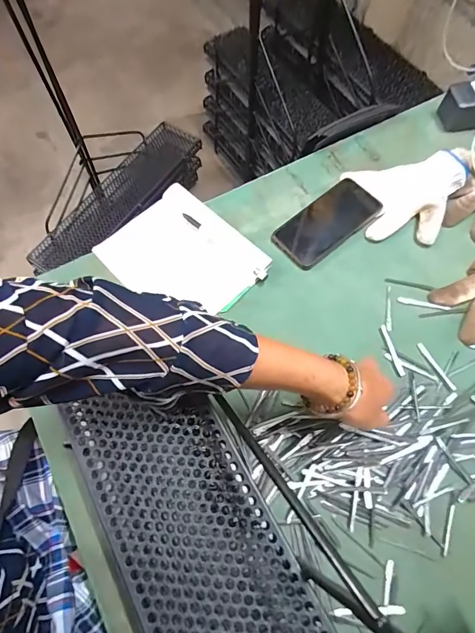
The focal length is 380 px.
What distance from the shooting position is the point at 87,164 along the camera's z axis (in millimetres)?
1041

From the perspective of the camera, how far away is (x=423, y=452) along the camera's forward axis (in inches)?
17.73

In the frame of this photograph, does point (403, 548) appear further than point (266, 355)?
Yes

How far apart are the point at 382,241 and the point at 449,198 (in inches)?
5.12

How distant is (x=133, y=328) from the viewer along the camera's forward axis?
10.30 inches

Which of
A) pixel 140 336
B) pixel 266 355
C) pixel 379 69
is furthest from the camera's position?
pixel 379 69

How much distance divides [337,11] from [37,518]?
1.191 metres

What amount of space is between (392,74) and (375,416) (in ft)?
3.131

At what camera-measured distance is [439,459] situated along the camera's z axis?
45.1 cm

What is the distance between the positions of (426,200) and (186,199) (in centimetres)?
35.2

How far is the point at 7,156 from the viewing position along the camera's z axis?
1482mm

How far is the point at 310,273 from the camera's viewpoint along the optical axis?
55.0cm

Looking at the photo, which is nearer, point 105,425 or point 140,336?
point 140,336

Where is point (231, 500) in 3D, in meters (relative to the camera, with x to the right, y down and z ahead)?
(-0.008, 0.176, 0.364)

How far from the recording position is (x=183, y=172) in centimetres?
113.8

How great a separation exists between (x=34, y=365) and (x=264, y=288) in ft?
1.170

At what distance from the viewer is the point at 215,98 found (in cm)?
127.3

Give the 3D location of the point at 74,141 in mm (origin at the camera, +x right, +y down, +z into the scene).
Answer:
(-428, -457, 957)

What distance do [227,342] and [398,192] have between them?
433 mm

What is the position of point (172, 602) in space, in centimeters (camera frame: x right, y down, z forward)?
(-5.9, 25.0, 32.8)

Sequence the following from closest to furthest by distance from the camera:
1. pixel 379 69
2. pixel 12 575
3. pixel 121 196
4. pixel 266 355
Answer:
pixel 266 355
pixel 12 575
pixel 379 69
pixel 121 196

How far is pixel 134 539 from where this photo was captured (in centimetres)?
34.4

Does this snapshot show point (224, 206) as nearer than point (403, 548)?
No
